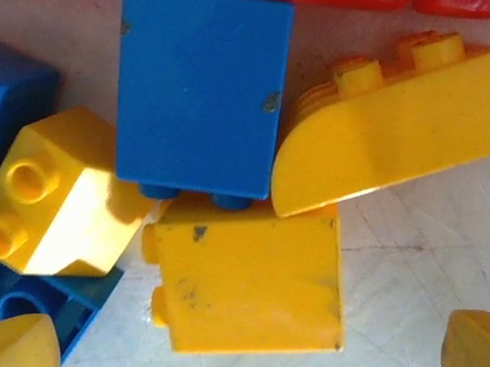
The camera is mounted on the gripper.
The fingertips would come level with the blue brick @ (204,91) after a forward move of 2 centimeters.
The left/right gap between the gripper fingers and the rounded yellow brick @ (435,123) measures 3 centimeters to the right.
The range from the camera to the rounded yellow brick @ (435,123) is 9 centimeters.
